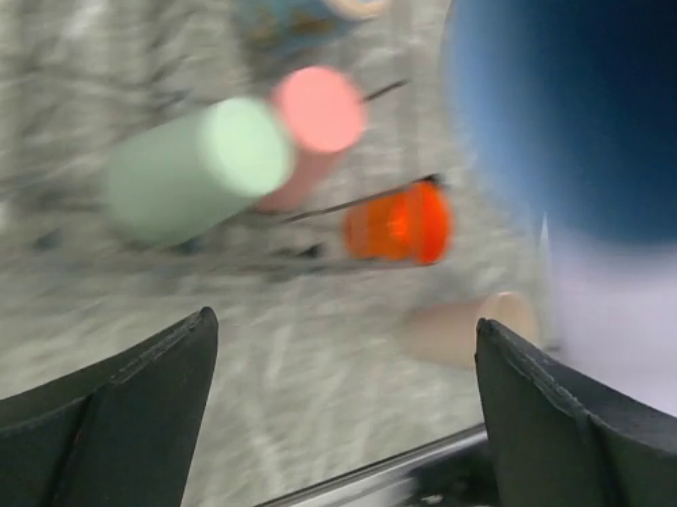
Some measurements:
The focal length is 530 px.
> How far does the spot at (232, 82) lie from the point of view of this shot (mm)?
Depth: 522 millimeters.
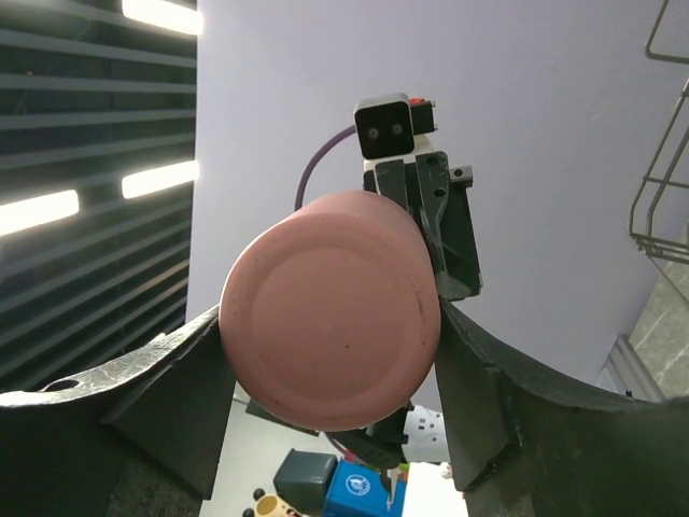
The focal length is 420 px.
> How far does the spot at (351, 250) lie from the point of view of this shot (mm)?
Depth: 109 millimeters.
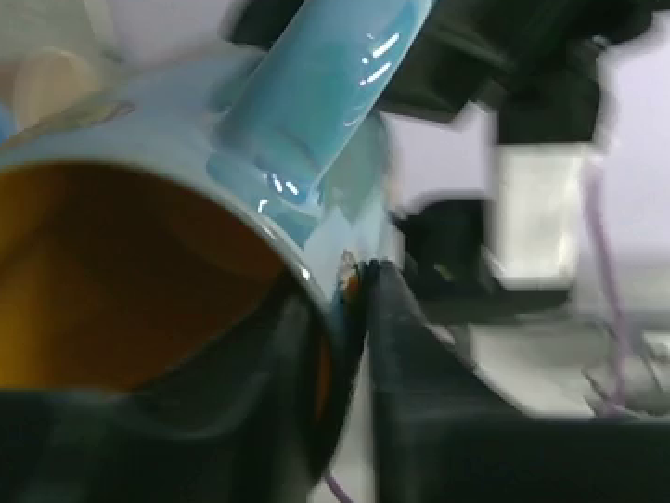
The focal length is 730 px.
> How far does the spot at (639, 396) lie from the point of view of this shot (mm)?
Depth: 842 millimeters.
